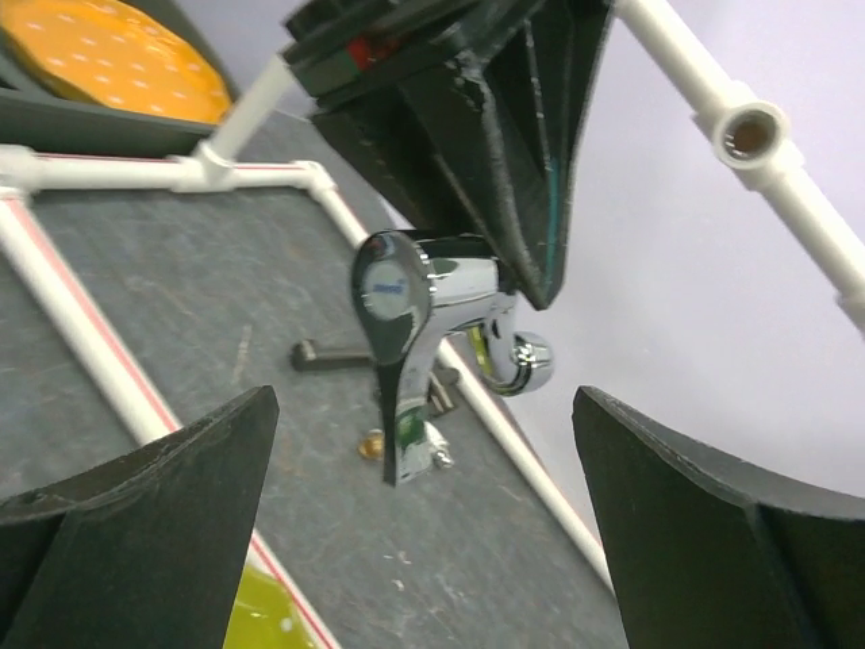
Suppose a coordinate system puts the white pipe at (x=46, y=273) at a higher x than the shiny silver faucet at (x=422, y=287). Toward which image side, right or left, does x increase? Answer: left
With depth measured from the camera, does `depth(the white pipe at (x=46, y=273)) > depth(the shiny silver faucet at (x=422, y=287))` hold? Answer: yes
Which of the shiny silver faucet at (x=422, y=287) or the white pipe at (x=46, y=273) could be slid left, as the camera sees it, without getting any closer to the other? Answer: the white pipe
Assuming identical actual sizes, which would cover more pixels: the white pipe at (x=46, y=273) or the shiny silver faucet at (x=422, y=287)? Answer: the shiny silver faucet
